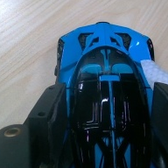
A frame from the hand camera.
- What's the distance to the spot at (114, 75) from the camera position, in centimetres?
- 9.5 cm
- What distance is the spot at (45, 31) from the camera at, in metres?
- 0.168 m
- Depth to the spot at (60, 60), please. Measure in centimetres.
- 11.3 cm
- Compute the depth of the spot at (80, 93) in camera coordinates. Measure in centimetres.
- 9.5 cm
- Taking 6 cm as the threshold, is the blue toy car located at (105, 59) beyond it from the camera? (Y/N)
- Y
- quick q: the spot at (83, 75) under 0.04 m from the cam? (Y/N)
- N
